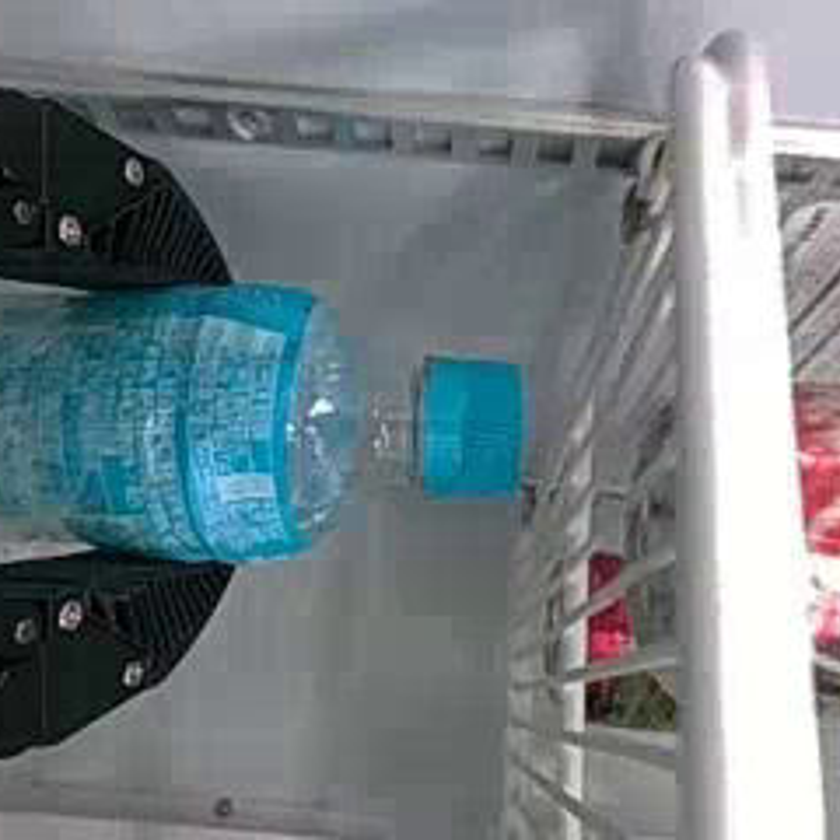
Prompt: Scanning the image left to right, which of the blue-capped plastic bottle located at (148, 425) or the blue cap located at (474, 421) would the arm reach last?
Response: the blue cap

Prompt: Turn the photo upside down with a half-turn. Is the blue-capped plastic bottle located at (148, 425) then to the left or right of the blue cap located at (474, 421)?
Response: right

